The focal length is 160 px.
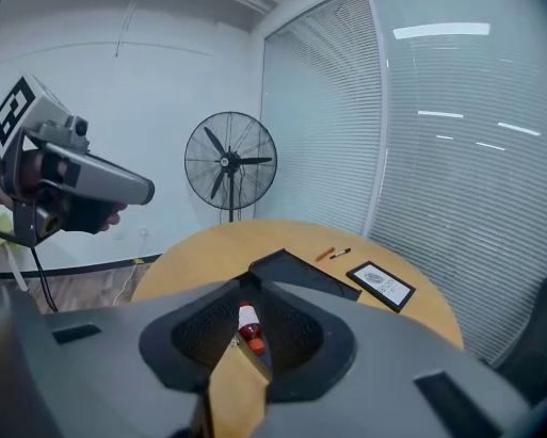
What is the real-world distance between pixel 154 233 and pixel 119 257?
445mm

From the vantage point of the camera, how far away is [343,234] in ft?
2.768

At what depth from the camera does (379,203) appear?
803mm

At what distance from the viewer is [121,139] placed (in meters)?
0.864

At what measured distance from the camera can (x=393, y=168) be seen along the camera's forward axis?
708mm

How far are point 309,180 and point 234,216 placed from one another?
34.07 inches

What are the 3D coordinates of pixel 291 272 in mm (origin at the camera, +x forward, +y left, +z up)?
(412, -48, -137)

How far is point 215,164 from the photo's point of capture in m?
1.158

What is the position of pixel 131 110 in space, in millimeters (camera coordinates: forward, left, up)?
(826, 1127, 870)

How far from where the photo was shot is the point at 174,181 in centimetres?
126.8

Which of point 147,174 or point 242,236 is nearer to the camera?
point 242,236

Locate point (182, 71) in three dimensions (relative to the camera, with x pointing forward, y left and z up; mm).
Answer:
(925, 749, 1274)

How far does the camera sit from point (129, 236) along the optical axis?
1167mm

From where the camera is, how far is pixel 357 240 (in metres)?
0.791

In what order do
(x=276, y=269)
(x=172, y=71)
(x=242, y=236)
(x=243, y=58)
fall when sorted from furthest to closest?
(x=243, y=58) > (x=172, y=71) > (x=242, y=236) > (x=276, y=269)

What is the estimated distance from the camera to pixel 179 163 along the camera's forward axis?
4.053ft

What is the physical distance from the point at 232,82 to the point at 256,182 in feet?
3.417

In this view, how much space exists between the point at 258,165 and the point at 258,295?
101.3 cm

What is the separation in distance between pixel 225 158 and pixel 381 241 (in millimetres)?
1129

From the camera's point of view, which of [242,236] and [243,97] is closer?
[242,236]

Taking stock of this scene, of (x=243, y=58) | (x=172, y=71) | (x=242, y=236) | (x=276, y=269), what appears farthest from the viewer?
(x=243, y=58)

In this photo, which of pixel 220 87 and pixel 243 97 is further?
pixel 243 97

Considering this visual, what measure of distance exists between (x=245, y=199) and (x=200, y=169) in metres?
0.441
